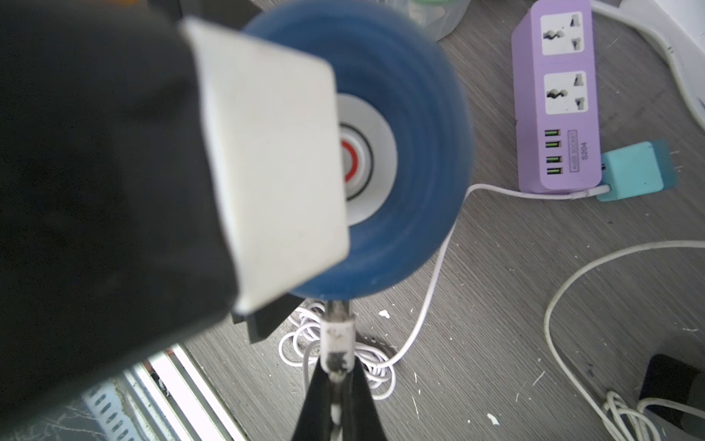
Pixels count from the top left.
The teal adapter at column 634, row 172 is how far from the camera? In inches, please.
8.6 in.
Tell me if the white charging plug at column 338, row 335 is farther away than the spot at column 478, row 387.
No.
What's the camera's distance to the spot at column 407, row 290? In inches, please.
10.1 in.
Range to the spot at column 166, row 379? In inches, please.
10.9 in.
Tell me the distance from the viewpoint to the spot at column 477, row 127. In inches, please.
10.2 in.
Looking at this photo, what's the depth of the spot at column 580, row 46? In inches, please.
8.8 in.
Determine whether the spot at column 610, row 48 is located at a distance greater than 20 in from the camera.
No.
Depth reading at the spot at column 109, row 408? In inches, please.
11.0 in.
